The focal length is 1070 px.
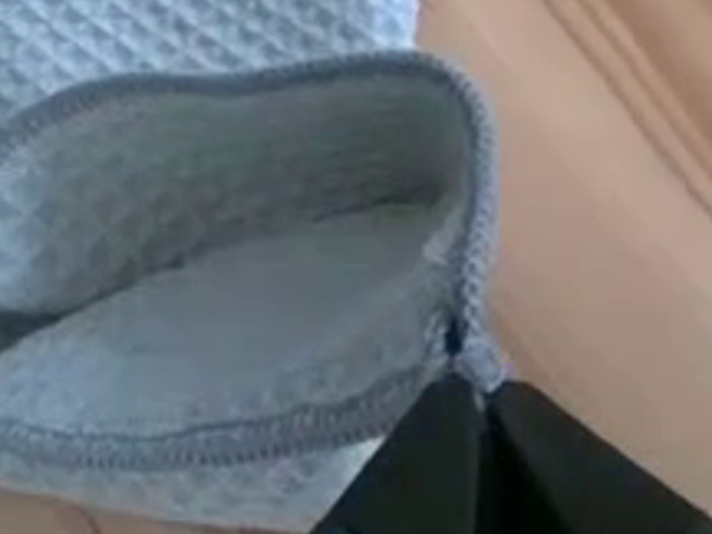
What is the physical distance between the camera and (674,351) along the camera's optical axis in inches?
9.11

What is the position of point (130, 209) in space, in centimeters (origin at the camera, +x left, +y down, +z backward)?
(4.8, -1.2, -23.0)

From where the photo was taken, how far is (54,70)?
25.4 centimetres

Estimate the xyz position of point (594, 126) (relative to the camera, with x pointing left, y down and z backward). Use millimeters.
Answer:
(-56, -33, -246)

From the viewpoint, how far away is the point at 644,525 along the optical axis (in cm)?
7.4

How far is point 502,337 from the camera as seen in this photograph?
23.9cm

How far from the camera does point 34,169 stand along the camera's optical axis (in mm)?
233

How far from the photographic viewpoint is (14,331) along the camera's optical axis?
245mm

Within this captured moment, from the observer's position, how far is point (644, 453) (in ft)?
0.75

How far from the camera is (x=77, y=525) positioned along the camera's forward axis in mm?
244

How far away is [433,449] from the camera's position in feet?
0.29

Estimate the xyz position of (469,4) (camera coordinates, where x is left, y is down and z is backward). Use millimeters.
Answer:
(-28, -64, -259)
